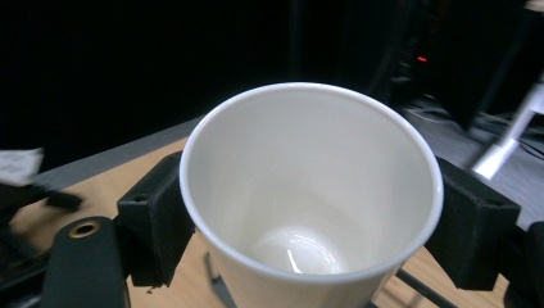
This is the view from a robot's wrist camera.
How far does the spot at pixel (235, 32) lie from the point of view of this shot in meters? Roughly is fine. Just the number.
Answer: 1.2
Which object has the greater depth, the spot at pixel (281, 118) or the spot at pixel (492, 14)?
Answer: spot at pixel (492, 14)
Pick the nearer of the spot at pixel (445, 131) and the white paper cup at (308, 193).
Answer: white paper cup at (308, 193)
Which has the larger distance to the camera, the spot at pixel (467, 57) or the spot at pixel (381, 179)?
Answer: spot at pixel (467, 57)
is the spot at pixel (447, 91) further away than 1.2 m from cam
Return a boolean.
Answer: true
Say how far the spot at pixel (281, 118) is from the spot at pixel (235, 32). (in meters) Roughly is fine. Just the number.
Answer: 1.2
